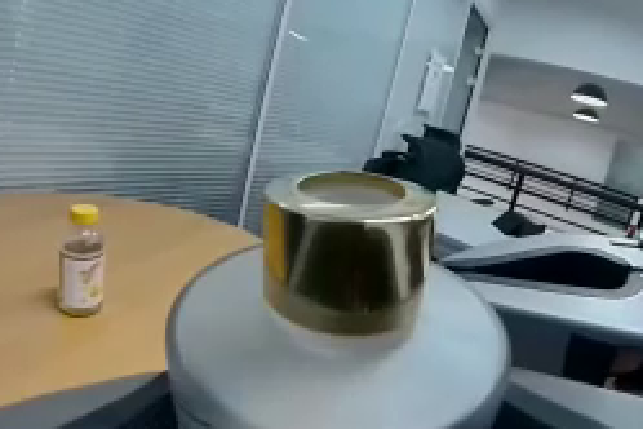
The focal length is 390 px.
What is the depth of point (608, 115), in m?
4.270
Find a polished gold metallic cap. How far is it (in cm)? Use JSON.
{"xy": [344, 241], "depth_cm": 5.3}
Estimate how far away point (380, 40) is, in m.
2.166
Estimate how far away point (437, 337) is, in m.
0.064
